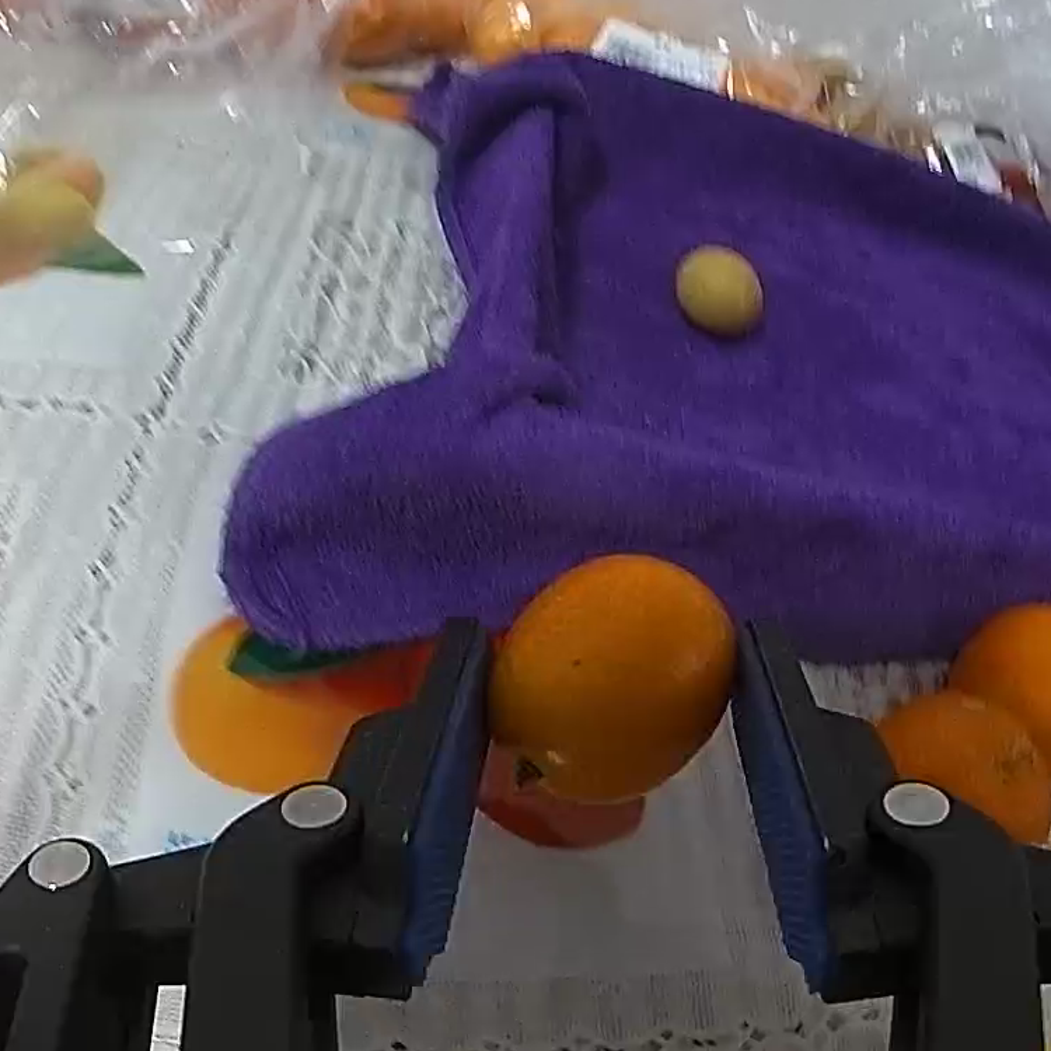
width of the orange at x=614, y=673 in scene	0.03 m
